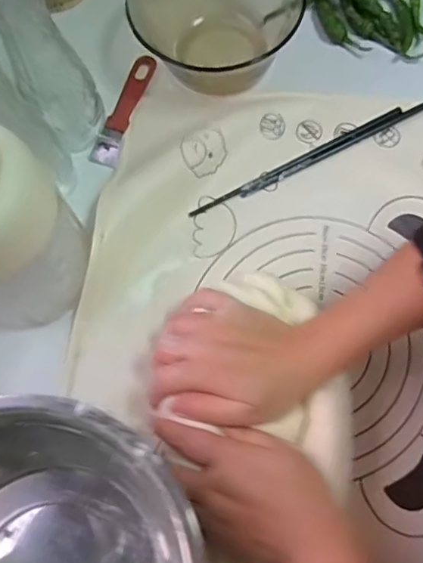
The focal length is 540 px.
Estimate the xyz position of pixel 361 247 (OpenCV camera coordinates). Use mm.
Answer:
(140, -31, 505)

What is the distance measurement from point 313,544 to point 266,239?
0.272m

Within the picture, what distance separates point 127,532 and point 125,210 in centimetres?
28.1

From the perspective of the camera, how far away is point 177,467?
0.397m

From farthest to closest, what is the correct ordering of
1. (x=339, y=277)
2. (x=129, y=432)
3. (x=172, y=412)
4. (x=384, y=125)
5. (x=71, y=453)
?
(x=384, y=125) → (x=339, y=277) → (x=71, y=453) → (x=172, y=412) → (x=129, y=432)

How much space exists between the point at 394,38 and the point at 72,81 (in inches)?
13.24

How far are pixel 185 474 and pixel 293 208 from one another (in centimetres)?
26.7

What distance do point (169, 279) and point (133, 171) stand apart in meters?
0.116

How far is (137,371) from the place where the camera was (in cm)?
48.0

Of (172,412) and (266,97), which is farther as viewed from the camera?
(266,97)

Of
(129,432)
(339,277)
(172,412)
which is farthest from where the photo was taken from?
(339,277)

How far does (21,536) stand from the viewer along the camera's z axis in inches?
16.78

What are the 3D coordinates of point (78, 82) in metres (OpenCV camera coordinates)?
(-0.120, -0.179, 0.515)

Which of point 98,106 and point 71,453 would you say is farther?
point 98,106

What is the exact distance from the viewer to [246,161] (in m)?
0.547

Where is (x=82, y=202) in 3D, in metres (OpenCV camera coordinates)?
(-0.130, -0.078, 0.567)

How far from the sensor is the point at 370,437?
43.7 cm

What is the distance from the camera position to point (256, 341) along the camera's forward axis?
414 mm

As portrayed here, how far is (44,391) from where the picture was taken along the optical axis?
65.0 centimetres

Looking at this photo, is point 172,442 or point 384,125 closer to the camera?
point 172,442

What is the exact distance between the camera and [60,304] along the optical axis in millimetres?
476

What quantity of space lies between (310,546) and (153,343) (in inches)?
8.72

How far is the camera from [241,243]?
0.513 meters
